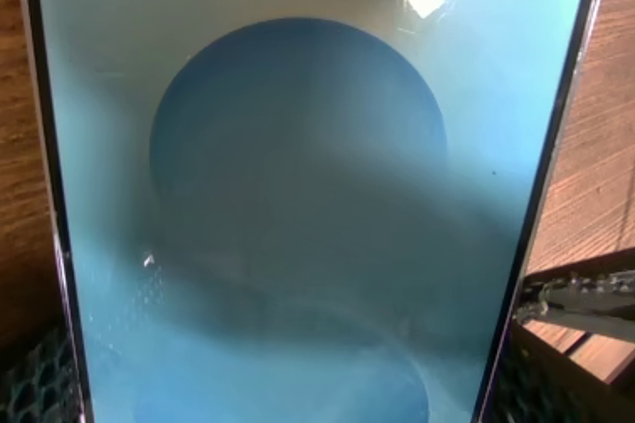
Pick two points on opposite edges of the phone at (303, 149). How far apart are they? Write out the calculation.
True span ≈ 7.0 cm
Edge pixels: (44, 149), (553, 149)
Apparent span = 553 - 44 = 509 px
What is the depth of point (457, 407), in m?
0.092
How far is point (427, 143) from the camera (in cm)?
7.3
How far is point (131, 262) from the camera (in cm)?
7.8
